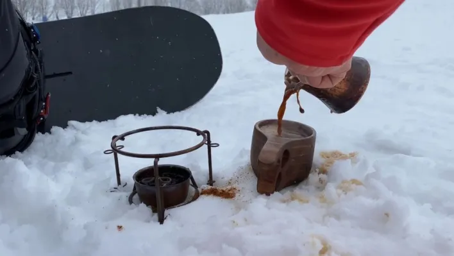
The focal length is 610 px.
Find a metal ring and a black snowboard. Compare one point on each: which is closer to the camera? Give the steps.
Metal ring: at (163, 154), depth ~ 76.7 cm
Black snowboard: at (127, 63), depth ~ 121.9 cm
Comparison: 76.7 < 121.9
Closer: metal ring
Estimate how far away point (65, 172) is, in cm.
91.1
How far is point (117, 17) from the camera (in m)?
1.22
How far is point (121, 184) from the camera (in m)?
0.88
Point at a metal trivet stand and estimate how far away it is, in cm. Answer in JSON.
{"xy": [156, 159], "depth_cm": 76.0}
